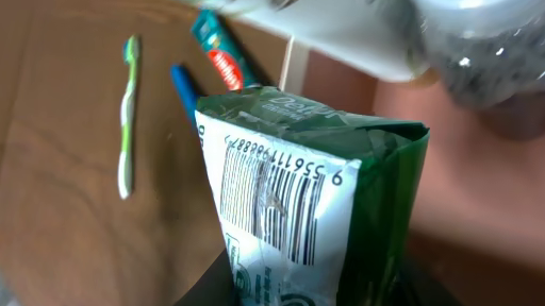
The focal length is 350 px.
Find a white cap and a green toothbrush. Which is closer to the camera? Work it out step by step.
White cap: pixel (498, 15), depth ≈ 8.8 cm
Green toothbrush: pixel (126, 116), depth ≈ 39.6 cm
Compare the depths: 8.8 < 39.6
Answer: white cap
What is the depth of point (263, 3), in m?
0.091
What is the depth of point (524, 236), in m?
0.175
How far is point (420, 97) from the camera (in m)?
0.213
